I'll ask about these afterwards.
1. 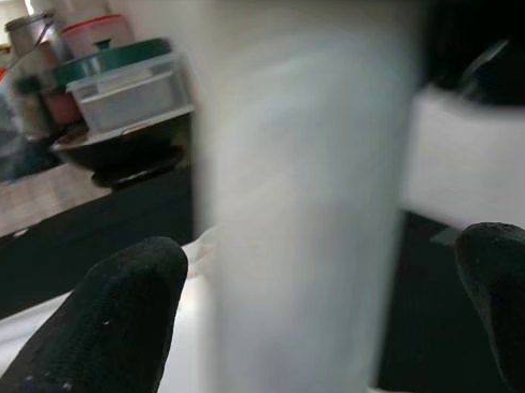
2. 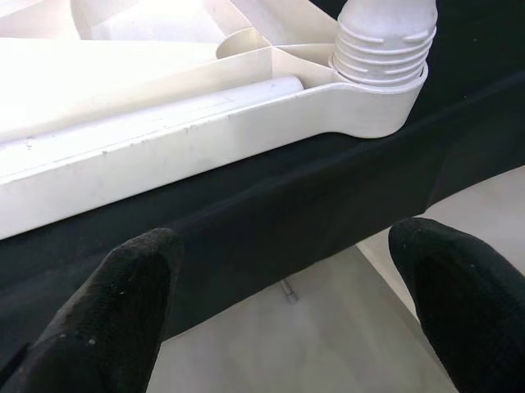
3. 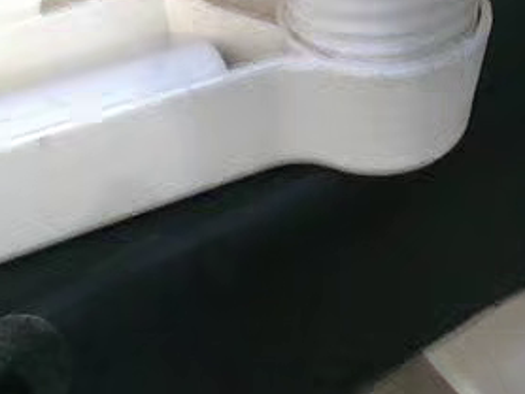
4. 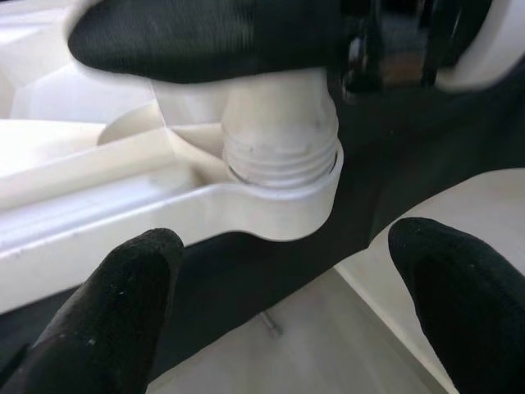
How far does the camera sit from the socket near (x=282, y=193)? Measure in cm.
14.9 cm.
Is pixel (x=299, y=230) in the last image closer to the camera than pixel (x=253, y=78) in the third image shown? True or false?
True.
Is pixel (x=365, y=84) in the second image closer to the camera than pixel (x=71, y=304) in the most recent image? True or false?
False.
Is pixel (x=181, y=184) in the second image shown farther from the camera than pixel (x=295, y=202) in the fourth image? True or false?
True.
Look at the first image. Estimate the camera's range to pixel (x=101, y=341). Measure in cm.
6.7 cm.
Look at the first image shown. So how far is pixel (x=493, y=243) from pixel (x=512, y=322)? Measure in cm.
1.8 cm.
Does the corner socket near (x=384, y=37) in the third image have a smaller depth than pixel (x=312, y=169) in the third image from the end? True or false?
True.
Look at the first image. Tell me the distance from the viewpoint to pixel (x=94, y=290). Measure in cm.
7.4 cm.
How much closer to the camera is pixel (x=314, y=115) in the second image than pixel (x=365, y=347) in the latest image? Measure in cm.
60.1 cm.
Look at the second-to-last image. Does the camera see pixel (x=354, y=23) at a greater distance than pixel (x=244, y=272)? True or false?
False.
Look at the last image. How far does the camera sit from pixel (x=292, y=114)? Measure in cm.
13.4 cm.
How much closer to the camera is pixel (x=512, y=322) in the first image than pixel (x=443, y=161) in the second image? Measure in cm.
20.1 cm.
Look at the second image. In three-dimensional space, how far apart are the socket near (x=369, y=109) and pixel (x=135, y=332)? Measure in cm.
18.5 cm.
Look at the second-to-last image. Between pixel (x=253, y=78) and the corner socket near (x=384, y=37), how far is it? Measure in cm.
3.3 cm.
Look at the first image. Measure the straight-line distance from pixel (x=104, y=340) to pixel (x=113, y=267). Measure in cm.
1.5 cm.
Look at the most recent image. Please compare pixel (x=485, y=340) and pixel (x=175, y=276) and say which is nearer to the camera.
Pixel (x=485, y=340).
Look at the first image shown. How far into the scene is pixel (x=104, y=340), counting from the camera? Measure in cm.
6.7 cm.
